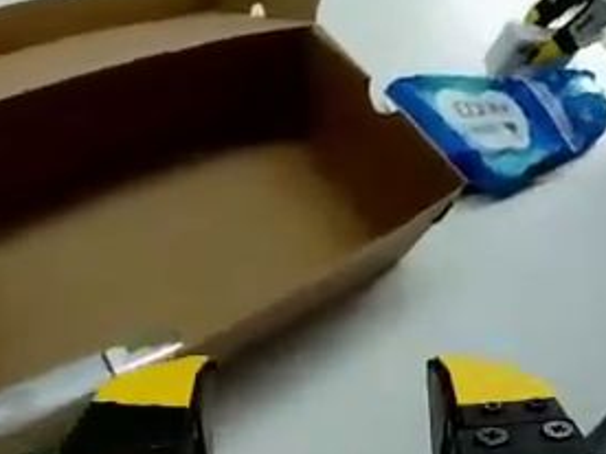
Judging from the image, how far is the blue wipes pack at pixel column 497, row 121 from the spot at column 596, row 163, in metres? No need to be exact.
0.18
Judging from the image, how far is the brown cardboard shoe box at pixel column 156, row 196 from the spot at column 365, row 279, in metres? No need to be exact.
0.14
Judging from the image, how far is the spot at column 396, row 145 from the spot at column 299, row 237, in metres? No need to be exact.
0.09
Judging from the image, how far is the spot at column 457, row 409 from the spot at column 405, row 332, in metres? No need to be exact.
0.21
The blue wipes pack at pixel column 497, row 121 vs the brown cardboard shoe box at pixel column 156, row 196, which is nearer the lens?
brown cardboard shoe box
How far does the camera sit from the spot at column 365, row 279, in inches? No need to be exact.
12
